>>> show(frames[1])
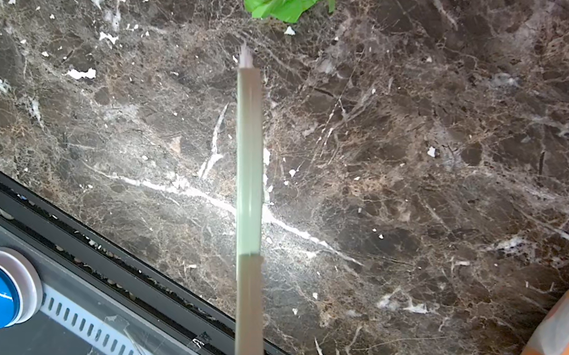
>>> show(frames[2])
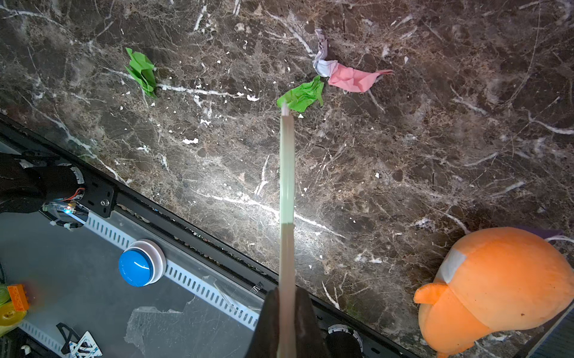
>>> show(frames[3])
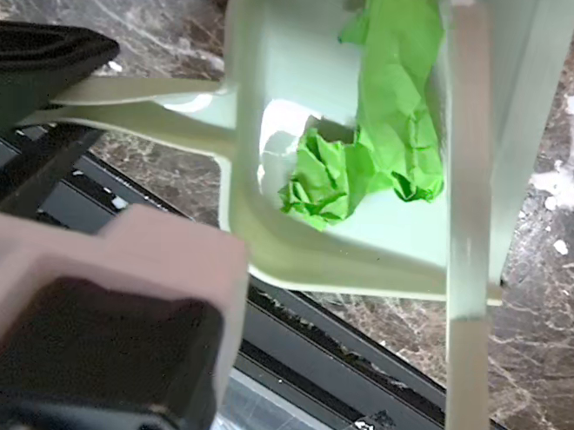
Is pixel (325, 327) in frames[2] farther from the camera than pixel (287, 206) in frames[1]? yes
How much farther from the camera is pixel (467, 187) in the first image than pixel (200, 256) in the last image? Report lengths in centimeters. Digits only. 18.4
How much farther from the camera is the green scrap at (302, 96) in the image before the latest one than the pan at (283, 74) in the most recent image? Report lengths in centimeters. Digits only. 9.1
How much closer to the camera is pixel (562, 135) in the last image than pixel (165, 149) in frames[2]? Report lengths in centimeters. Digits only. 17.3
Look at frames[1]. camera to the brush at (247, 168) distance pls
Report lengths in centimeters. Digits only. 9.1
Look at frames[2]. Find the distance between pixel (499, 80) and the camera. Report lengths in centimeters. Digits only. 27.0
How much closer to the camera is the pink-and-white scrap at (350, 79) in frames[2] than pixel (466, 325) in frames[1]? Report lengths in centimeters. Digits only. 4.9
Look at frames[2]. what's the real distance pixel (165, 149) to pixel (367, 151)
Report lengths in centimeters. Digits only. 35.8
